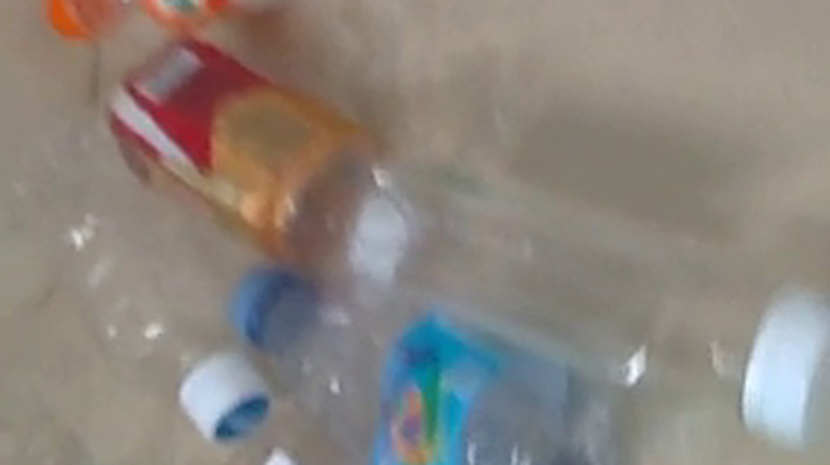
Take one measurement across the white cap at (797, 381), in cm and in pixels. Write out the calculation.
Physical size ≈ 4.1 cm
Edge pixels: (779, 443), (823, 294)
Apparent size = √((823 - 779)² + (443 - 294)²) = 155 px
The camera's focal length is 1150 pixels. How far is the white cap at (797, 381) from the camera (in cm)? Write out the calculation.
Depth = focal length × physical size / apparent size = 1150 × 4.1 / 155 = 30.4 cm
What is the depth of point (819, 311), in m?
0.306
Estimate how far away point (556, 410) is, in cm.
35.6
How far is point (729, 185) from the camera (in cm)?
37.2
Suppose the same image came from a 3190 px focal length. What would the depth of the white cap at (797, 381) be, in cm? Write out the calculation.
Depth = focal length × physical size / apparent size = 3190 × 4.1 / 155 = 84.4 cm
